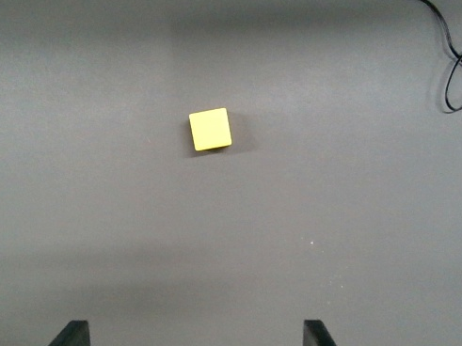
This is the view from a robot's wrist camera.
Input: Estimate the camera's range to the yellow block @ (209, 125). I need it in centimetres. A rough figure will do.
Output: 49 cm.
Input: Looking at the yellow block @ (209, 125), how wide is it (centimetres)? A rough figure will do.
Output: 5 cm.
